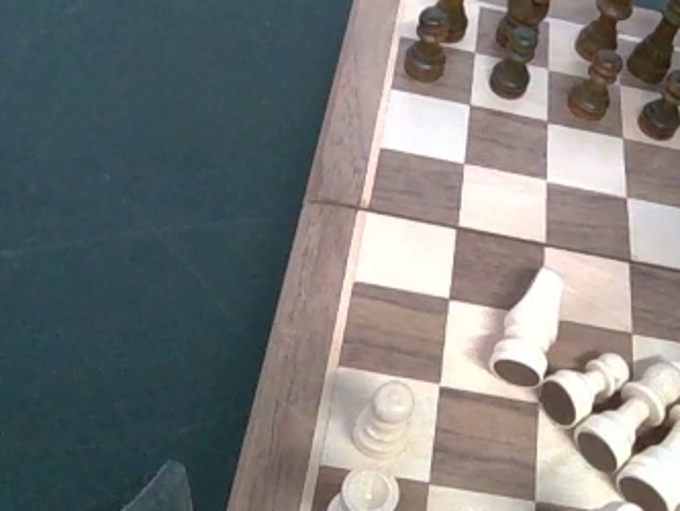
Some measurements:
Give the depth of point x=299, y=493 relative to the camera. Use a full sentence. Answer: From the viewpoint of this photo, point x=299, y=493 is 0.217 metres away.
What depth would a depth sensor at the camera report for point x=148, y=340? Use a full sentence. Answer: As far as I can tell, point x=148, y=340 is 0.264 metres from the camera.
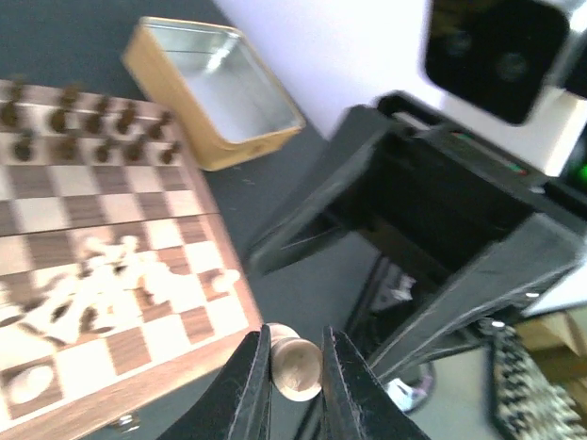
Give the depth of point x=449, y=171 relative to the camera. Use a full sentence. Answer: From the viewpoint of this photo, point x=449, y=171 is 0.139 metres away.
What depth would a depth sensor at the camera report for point x=118, y=170? Use a full sentence. Answer: As far as I can tell, point x=118, y=170 is 0.338 metres from the camera.
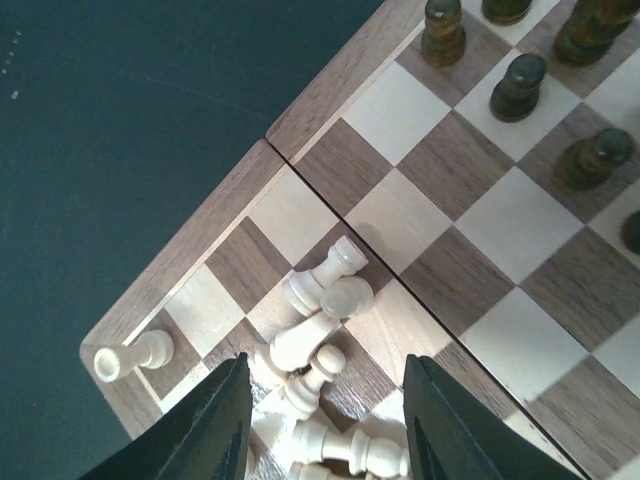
Give the depth of point x=490, y=269 relative to the camera. Use a full sentence. Answer: From the viewpoint of this photo, point x=490, y=269 is 0.138 metres away.
What depth would a depth sensor at the camera report for point x=285, y=398? Use a full sentence. Answer: As far as I can tell, point x=285, y=398 is 0.144 metres from the camera.
